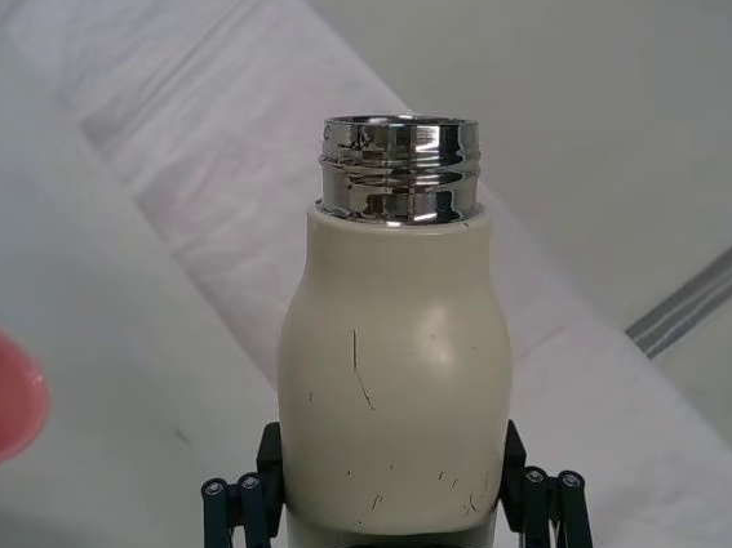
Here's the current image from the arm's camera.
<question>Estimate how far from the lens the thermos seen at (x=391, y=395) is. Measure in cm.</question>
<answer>~12.6 cm</answer>
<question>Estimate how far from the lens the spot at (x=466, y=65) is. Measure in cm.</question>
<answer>~79.7 cm</answer>
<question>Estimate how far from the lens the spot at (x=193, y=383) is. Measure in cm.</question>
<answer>~43.4 cm</answer>
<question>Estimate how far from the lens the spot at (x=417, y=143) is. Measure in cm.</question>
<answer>~11.7 cm</answer>
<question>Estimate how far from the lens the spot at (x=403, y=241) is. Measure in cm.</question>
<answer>~12.0 cm</answer>
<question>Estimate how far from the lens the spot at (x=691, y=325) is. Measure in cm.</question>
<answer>~69.6 cm</answer>
